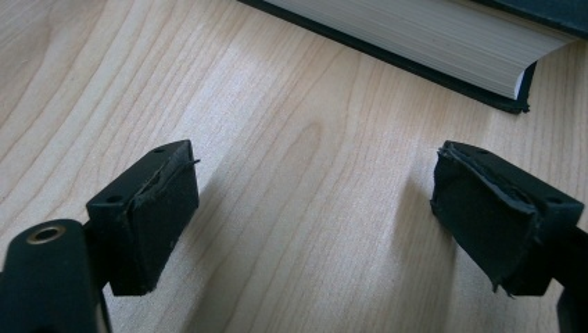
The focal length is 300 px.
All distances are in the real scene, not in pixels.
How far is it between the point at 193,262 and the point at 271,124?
0.055m

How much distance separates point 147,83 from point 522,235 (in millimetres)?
128

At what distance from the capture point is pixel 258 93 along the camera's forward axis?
118 millimetres

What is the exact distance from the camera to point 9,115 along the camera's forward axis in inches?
4.46

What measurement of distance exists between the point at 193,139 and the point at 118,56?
53 mm

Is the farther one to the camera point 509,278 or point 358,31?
point 358,31

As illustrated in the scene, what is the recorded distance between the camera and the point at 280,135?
0.111m

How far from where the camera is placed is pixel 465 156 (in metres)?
0.077

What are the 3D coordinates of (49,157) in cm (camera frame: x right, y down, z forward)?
(-8.8, -0.3, 10.7)

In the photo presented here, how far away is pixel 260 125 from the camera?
11.2 centimetres

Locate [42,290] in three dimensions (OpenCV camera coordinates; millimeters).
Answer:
(-42, 21, 50)

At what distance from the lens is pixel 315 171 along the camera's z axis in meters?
0.105

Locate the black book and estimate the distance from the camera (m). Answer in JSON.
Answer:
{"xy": [416, 42], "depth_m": 0.113}

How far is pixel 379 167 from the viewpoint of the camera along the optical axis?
10.6cm

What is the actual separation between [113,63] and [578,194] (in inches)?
7.15

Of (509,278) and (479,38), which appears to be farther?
(479,38)

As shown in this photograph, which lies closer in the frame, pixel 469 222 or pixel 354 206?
pixel 469 222

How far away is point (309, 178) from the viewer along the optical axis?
10.4 centimetres
